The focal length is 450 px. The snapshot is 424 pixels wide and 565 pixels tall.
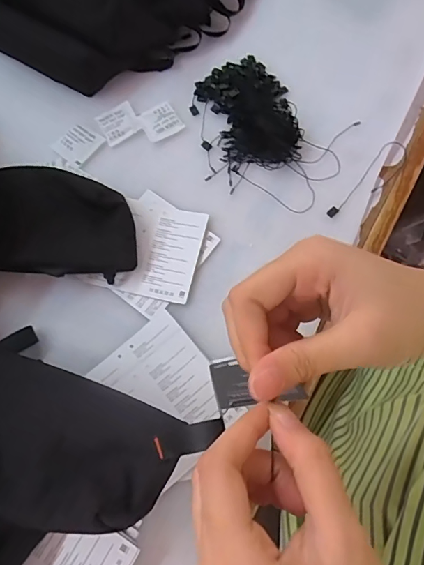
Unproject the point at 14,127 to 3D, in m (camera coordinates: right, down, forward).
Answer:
(-0.203, -0.159, 0.461)

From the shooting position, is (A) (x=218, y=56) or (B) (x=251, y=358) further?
(A) (x=218, y=56)

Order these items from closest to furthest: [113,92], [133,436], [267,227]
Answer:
[133,436], [267,227], [113,92]

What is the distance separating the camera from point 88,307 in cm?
40.6

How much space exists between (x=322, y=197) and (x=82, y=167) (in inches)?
9.34

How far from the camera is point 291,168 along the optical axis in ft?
1.43

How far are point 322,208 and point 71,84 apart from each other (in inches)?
11.30

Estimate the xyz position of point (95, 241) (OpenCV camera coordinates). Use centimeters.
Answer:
(-10.2, -3.5, 38.9)

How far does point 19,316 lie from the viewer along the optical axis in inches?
15.90

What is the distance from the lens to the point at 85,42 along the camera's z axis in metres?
0.44

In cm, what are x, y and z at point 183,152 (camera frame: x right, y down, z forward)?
(-2.9, -13.0, 44.6)

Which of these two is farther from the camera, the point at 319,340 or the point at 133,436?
the point at 133,436

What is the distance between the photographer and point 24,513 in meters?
0.27

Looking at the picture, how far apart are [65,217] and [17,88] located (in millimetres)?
191

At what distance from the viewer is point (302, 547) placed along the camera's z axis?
0.17 metres

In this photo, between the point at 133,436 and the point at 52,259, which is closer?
the point at 133,436

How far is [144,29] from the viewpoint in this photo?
44.8 centimetres

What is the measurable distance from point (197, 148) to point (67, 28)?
0.557ft

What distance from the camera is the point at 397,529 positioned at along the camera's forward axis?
0.895 feet

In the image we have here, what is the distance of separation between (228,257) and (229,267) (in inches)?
0.40

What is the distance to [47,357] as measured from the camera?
388mm

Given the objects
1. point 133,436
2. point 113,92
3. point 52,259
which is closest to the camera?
point 133,436

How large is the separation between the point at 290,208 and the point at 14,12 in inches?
13.20
